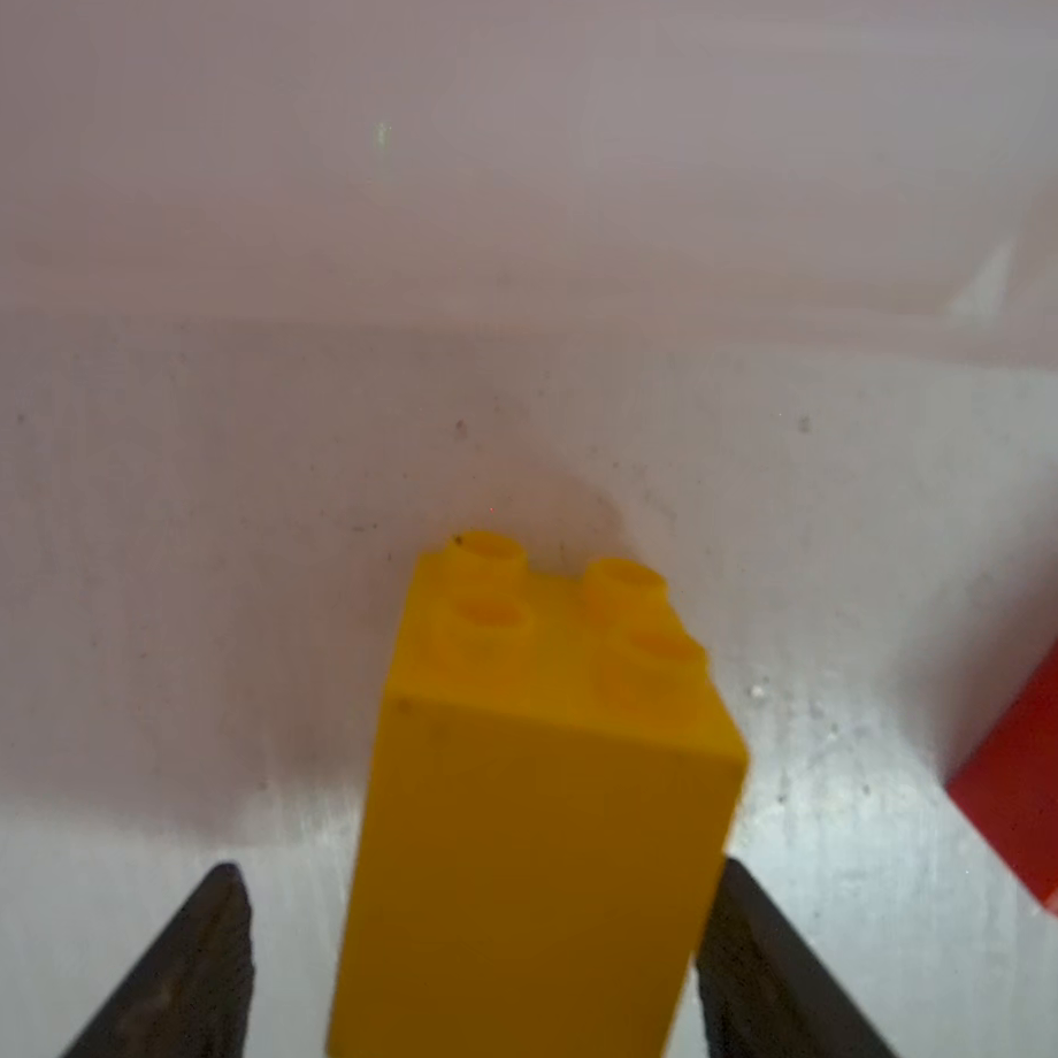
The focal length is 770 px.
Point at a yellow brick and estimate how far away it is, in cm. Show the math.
Pixel: (560, 756)
Endpoints: (369, 788), (721, 854)
Span in the image = √((721 − 369)² + (854 − 788)²) = 358 px
Real span ≈ 3.1 cm
Distance from the camera = focal length × real span ÷ span in the image = 770 × 3.1 ÷ 358 = 6.7 cm
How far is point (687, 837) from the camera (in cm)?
6.6
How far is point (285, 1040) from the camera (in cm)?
11.2
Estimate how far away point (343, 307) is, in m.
0.09
